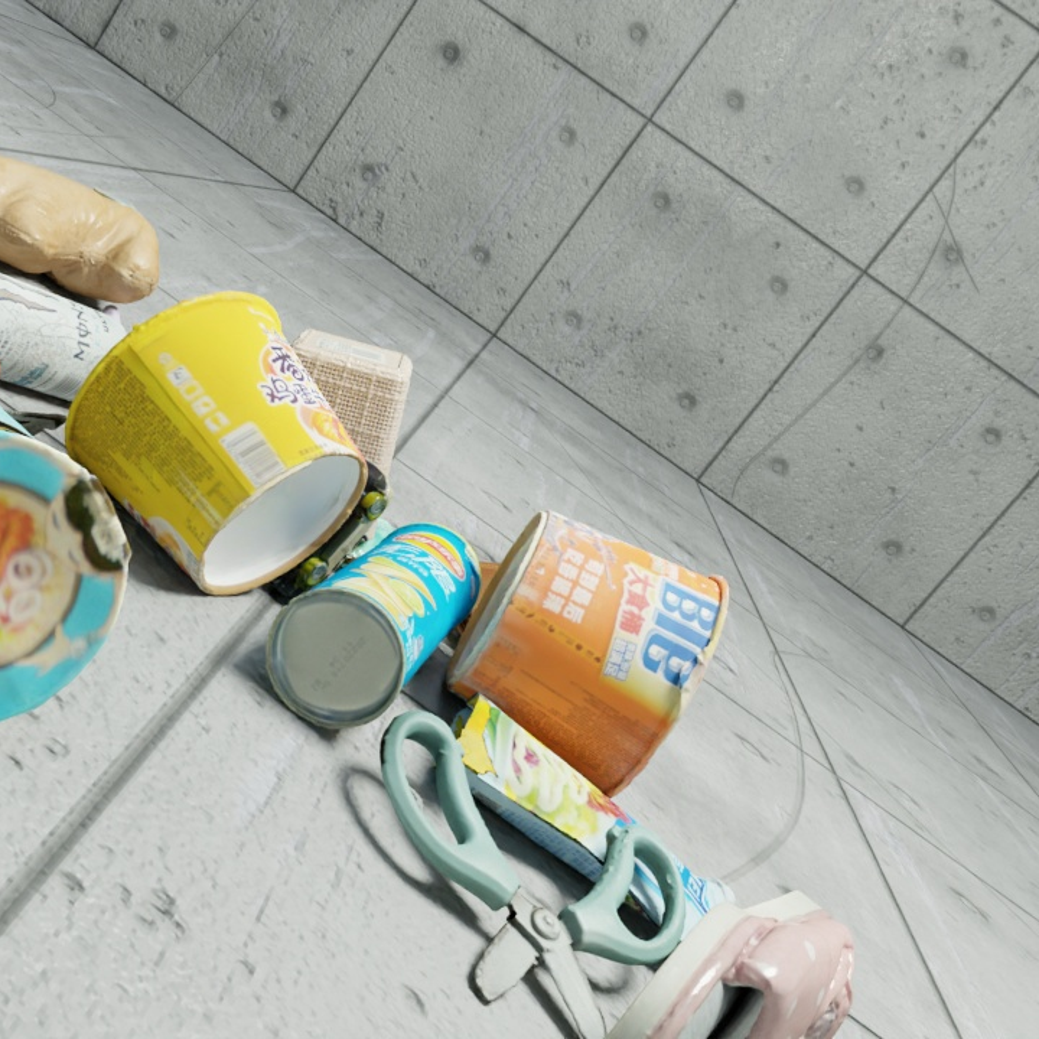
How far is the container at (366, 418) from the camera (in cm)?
86.3
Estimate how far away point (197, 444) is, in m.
0.65
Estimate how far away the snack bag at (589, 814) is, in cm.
68.5
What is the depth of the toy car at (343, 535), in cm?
75.8
